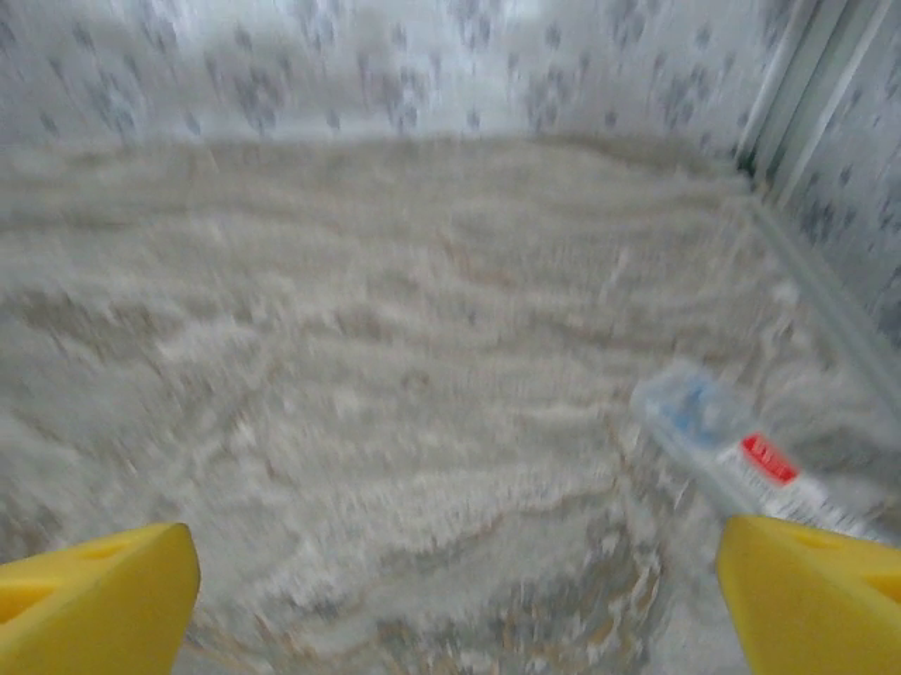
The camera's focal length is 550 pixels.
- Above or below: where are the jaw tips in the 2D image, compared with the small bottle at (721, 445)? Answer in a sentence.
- In the 2D image, the jaw tips are below the small bottle at (721, 445).
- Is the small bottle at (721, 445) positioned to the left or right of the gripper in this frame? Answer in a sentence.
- In the photo, the small bottle at (721, 445) is found to the right of the gripper.
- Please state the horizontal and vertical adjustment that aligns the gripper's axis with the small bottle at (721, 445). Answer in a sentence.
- It's 0.118 metres right and 0.074 metres down in the gripper's frame.
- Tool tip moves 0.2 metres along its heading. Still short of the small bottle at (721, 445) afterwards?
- No
